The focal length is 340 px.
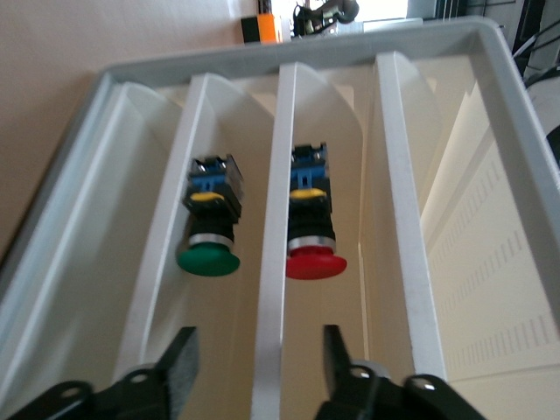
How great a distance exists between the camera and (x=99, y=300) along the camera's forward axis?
225 millimetres

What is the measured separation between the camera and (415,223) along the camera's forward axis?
168 mm

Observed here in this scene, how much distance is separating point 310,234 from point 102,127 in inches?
6.87

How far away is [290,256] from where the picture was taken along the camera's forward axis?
0.600 ft

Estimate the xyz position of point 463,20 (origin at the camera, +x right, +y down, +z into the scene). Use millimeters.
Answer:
(119, -127, 221)

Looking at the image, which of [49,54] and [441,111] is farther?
[441,111]

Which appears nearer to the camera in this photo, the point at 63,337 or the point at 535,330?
the point at 535,330

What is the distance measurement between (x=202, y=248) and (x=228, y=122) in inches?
4.52

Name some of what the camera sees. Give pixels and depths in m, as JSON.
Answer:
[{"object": "green-capped button", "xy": [208, 260], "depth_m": 0.201}]

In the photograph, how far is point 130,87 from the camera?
10.34 inches

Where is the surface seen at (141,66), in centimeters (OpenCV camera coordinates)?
(-10.8, -11.3, 25.8)

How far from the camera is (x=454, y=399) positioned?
0.318ft

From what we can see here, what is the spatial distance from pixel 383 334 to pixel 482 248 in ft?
0.28

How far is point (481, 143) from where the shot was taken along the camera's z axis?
0.729 feet

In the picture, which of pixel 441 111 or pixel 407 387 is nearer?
pixel 407 387

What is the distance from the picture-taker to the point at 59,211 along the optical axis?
0.21 metres

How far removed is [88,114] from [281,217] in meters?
0.17

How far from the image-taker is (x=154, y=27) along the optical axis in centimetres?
34.8
